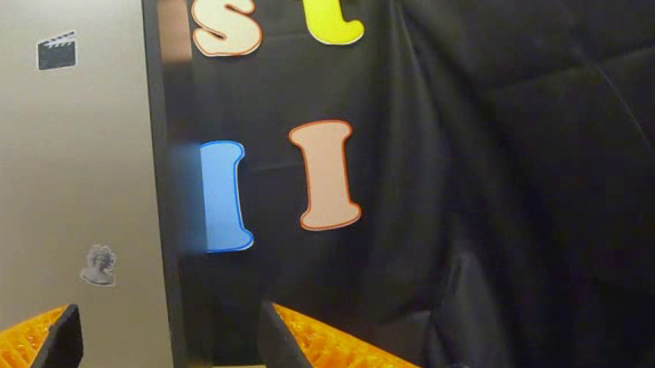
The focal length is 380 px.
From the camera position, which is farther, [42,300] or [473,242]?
[473,242]

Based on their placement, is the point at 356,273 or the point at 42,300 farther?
the point at 356,273

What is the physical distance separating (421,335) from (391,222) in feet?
1.28

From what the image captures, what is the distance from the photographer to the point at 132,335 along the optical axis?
33.8 centimetres

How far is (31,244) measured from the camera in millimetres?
287

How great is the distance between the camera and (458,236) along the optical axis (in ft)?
3.29

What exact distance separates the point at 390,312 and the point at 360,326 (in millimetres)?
98

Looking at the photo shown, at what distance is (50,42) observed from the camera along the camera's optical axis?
268mm

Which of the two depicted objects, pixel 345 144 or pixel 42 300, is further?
pixel 345 144

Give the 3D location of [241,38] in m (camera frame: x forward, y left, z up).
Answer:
(0.911, 0.209, 0.451)

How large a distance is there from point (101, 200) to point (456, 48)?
872 mm

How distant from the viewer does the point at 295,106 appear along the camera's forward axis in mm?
964

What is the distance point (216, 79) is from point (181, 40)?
427 millimetres

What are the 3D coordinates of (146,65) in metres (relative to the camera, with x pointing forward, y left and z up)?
(0.312, 0.172, 0.136)

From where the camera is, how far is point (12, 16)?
0.24m

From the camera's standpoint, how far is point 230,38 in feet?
2.95

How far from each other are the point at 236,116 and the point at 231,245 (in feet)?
1.21

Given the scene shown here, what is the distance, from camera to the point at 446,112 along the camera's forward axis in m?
0.98

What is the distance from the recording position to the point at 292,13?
0.98 metres

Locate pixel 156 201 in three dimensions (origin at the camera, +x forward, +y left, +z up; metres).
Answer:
(0.331, 0.167, -0.022)

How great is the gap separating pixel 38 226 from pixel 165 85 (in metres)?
0.22
